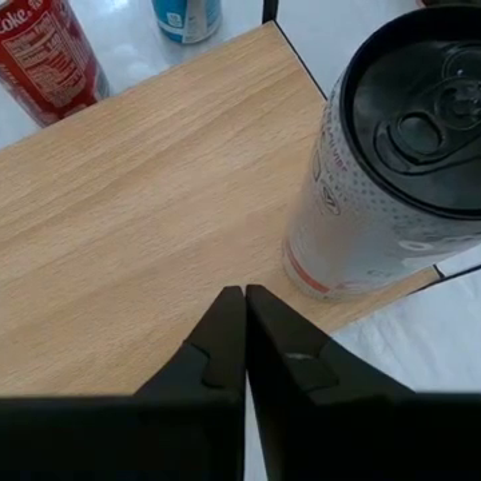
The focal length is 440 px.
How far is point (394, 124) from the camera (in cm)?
10.6
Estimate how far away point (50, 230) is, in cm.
26.8
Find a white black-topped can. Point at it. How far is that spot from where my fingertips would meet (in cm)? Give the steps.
Where the fingertips would meet: pixel (243, 314), depth ≈ 10.9 cm
White black-topped can: pixel (416, 174), depth ≈ 10.4 cm
Ahead = object depth − fingertip depth = 10.4 − 10.9 = -0.5 cm
Right of the fingertips ≈ 4.1 cm
Down from the fingertips ≈ -3.5 cm
Straight-line distance = √(ahead² + right² + down²) = √((-0.5)² + 4.1² + (-3.5)²) = 5.4 cm
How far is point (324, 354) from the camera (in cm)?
7.1
